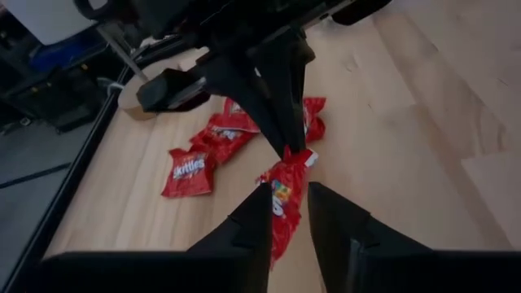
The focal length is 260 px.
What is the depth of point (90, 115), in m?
2.561
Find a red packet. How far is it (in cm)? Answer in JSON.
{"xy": [190, 177], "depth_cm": 33.7}
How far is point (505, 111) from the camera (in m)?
0.246
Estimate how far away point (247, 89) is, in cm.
17.1
